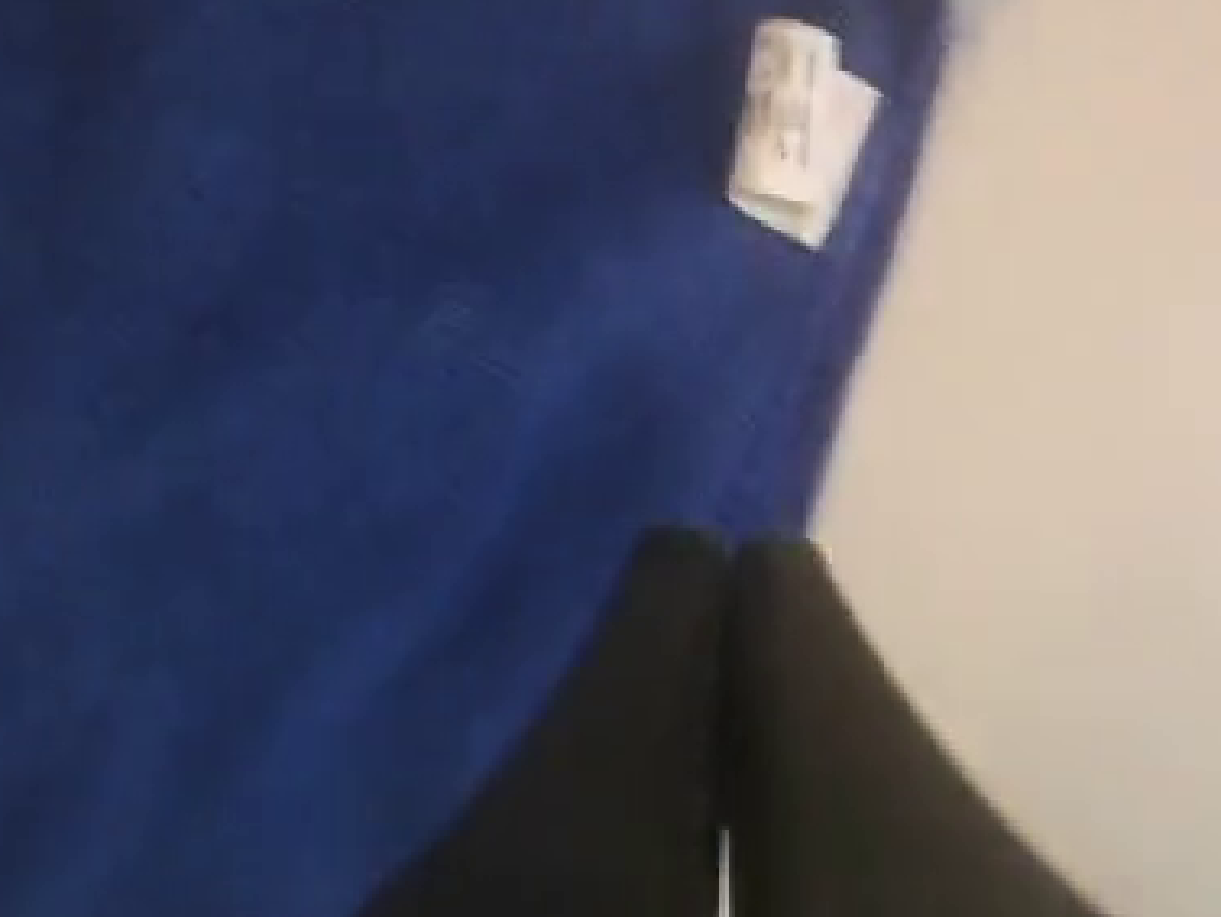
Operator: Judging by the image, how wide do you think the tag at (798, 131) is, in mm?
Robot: approximately 18 mm
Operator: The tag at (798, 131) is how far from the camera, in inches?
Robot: approximately 9.0 in
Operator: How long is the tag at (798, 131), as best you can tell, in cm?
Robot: approximately 3.0 cm
